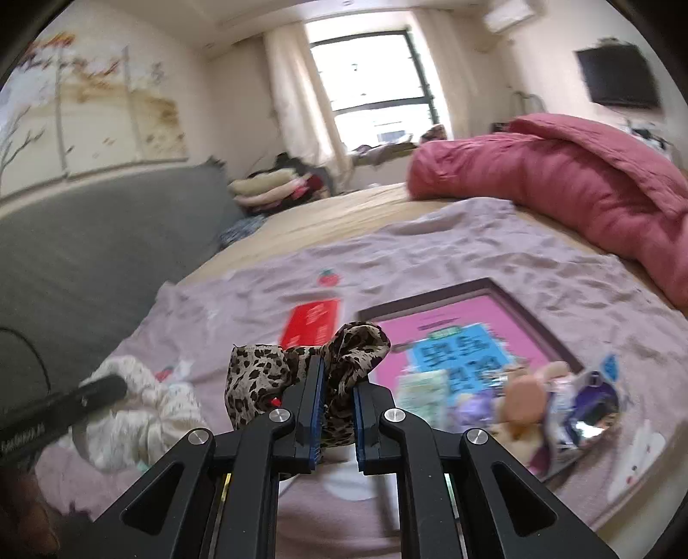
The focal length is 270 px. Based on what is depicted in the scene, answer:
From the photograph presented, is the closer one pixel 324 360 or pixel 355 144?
pixel 324 360

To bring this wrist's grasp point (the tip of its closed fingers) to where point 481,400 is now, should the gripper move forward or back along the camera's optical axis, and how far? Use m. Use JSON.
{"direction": "forward", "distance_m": 0.075}

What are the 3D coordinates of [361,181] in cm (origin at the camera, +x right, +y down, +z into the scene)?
(24.4, -126.4, 278.5)

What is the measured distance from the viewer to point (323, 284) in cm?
58.3

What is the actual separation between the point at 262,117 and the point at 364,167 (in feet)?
4.285

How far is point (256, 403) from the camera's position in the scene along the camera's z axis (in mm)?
110

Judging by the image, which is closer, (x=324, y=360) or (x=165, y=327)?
(x=324, y=360)

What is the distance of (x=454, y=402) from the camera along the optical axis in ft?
0.793

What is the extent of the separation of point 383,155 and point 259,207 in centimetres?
162.8

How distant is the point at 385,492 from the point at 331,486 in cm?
5.1

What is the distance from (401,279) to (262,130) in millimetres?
2789

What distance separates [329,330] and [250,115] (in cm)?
306.0

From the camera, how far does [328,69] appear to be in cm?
265.8

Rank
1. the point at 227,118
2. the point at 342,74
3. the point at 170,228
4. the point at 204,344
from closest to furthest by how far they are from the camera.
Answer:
the point at 204,344, the point at 170,228, the point at 227,118, the point at 342,74

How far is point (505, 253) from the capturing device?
449mm

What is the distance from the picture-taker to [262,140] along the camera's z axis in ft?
8.084

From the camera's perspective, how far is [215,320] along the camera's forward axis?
57.5 centimetres

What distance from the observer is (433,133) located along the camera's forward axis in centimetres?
250.8

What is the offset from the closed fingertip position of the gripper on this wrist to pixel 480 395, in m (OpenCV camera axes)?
(0.131, 0.059, 0.082)

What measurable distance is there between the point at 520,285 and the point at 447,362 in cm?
19.6

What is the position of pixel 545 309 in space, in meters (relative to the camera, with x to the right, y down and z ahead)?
(0.301, 0.022, 0.304)

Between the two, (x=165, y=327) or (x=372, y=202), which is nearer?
(x=165, y=327)

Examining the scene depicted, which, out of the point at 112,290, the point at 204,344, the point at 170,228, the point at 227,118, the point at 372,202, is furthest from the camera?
the point at 227,118

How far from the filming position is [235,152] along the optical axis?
7.979 ft

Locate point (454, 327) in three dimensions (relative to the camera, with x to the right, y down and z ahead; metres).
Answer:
(0.160, 0.046, 0.344)

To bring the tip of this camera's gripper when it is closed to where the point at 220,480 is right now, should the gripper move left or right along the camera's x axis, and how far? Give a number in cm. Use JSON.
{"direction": "left", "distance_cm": 3.5}

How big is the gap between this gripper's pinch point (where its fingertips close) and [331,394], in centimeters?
2.6
